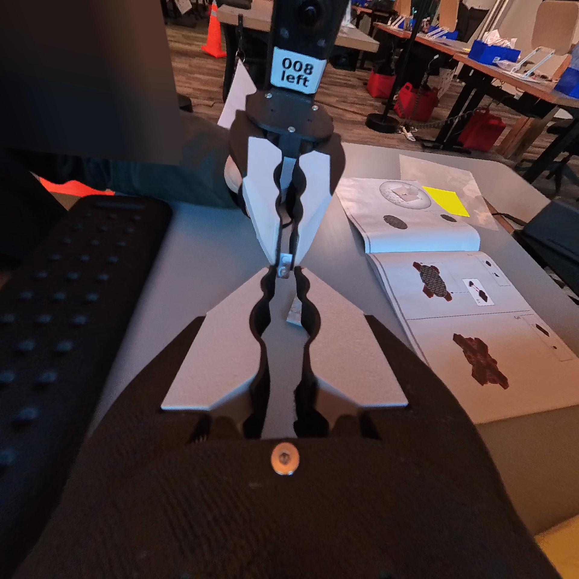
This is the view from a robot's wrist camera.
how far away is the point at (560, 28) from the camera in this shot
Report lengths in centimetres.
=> 144.2 cm from the camera.
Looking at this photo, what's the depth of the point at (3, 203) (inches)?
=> I'd estimate 8.9 in.
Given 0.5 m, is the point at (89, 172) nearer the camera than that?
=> yes
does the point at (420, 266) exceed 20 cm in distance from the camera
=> yes
